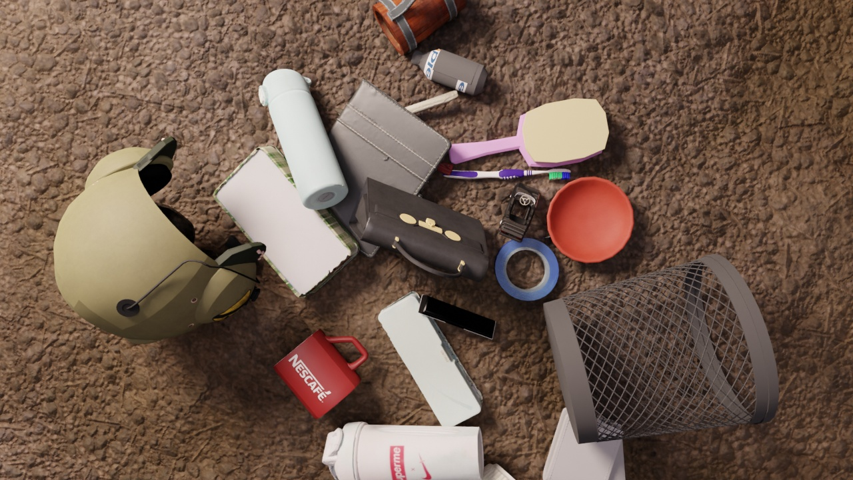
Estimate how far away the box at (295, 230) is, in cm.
88.0
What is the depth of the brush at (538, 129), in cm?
87.8
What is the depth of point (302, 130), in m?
0.820
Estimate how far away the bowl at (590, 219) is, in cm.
88.2
